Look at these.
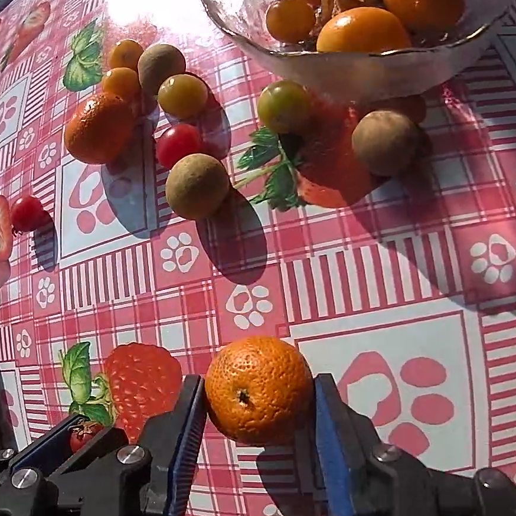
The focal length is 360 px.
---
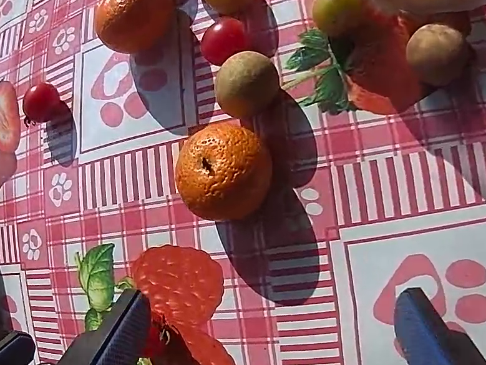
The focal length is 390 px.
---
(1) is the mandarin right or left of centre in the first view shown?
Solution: Right.
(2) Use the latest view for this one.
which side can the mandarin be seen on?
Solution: Left.
